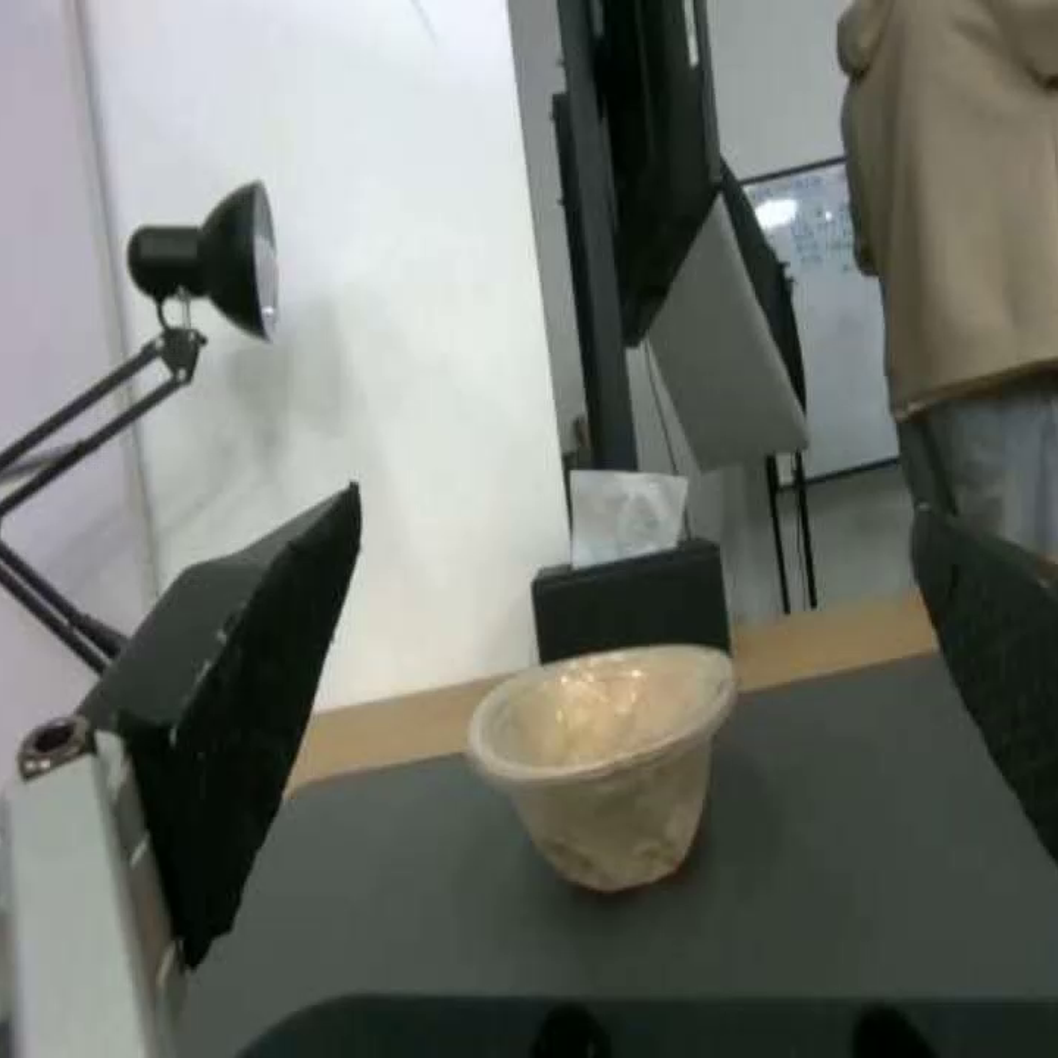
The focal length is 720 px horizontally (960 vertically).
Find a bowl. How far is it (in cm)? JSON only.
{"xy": [601, 764], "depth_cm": 31.2}
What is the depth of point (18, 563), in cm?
71.2
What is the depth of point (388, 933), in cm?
37.9
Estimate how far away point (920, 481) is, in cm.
140.3
